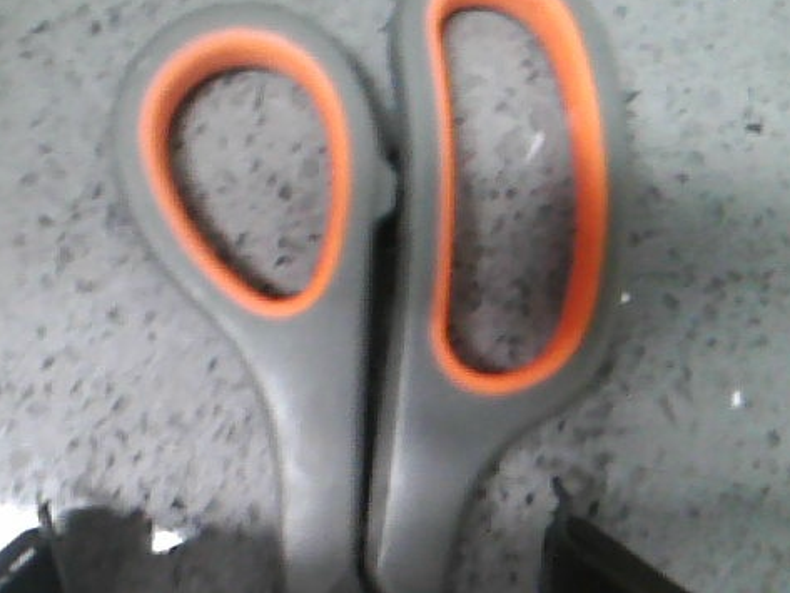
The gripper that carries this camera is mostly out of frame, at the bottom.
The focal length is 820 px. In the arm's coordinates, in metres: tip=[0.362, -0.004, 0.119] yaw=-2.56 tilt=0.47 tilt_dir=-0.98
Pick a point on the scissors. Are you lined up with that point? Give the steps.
Scissors: pixel (384, 455)
Where the gripper would land: (316, 584)
Error right in the picture ≈ 0.011 m
Error up in the picture ≈ 0.018 m
Picture right, in the arm's axes = (cos(yaw), sin(yaw)) = (cos(-2.56), sin(-2.56)) = (-0.836, -0.549)
Picture up, in the arm's axes = (-sin(yaw), cos(yaw)) = (0.549, -0.836)
Move = error right × picture right + error up × picture up = 0.011 × (-0.836, -0.549) + 0.018 × (0.549, -0.836) = (0.001, -0.021) m
Target = tip + move = (0.362, -0.004) + (0.001, -0.021) = (0.363, -0.025) m
Distance to move = √(0.001² + (-0.021)²) = 0.021 m
Lined up (within 0.02 m)? 0.021 ≥ 0.02, so no
